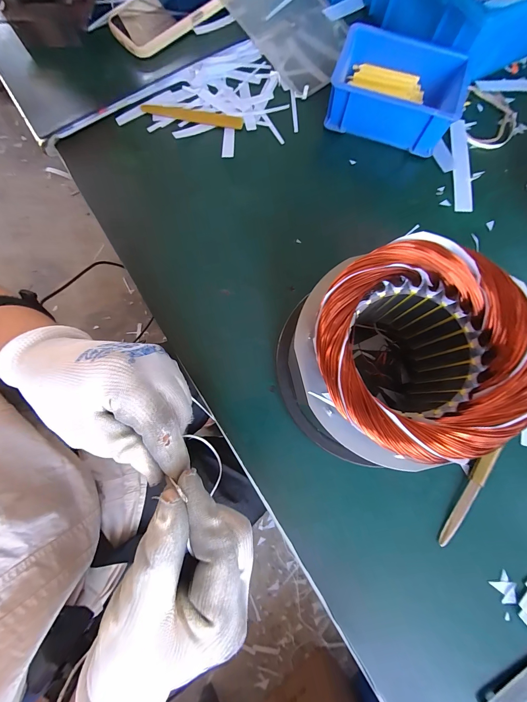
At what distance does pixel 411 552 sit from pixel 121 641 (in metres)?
0.256

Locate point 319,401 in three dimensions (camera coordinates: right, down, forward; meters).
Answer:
(0.037, 0.034, 0.190)

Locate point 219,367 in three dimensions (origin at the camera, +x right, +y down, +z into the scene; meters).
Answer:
(-0.048, 0.018, 0.313)

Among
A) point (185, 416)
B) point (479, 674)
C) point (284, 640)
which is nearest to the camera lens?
point (185, 416)

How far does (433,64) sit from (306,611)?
1316mm

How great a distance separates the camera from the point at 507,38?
333 mm

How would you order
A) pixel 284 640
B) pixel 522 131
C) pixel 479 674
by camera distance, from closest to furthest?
pixel 479 674, pixel 522 131, pixel 284 640

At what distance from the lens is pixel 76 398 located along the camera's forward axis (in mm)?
170

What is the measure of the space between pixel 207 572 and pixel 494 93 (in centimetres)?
61.0

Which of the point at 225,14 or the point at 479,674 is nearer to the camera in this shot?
the point at 479,674

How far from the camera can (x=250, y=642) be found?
0.872 m

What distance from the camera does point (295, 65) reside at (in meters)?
0.381

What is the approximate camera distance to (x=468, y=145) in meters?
0.363

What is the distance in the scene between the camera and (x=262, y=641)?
2.925 feet

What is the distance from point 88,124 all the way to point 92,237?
103.3cm

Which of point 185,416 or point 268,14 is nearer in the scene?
point 185,416

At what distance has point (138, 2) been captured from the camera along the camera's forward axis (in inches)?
15.43

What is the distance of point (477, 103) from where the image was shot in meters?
0.377

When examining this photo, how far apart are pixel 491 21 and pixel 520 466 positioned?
0.465m

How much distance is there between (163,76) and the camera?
37.0 centimetres

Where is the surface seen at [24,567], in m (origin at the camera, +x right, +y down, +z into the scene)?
(-0.158, 0.143, 0.189)

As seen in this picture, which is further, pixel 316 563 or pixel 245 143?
pixel 245 143

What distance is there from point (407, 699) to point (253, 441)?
0.259 metres
